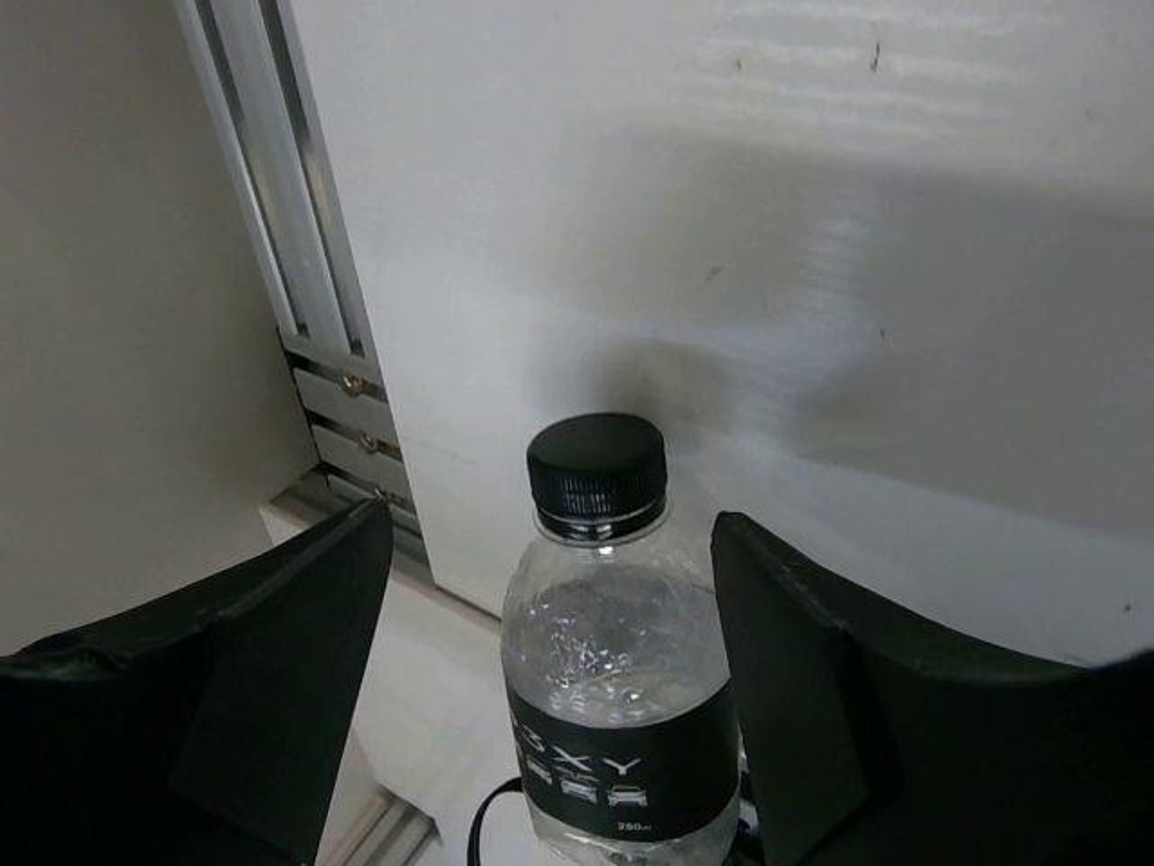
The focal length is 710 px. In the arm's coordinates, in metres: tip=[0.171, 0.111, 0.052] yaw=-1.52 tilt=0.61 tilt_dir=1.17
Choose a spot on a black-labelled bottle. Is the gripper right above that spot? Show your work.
Black-labelled bottle: at (622, 713)
Going straight down, the gripper lands at: (568, 498)
Offset right in the picture ≈ 0.023 m
Offset up in the picture ≈ -0.043 m
Picture right, in the arm's axes = (cos(yaw), sin(yaw)) = (cos(-1.52), sin(-1.52)) = (0.051, -0.999)
Picture up, in the arm's axes = (-sin(yaw), cos(yaw)) = (0.999, 0.051)
Move = offset right × picture right + offset up × picture up = 0.023 × (0.051, -0.999) + (-0.043) × (0.999, 0.051) = (-0.042, -0.025) m
Goal = tip + move = (0.171, 0.111) + (-0.042, -0.025) = (0.129, 0.086) m
Length of the move = √((-0.042)² + (-0.025)²) = 0.049 m
Lined up (within 0.02 m)? 0.049 ≥ 0.02, so no
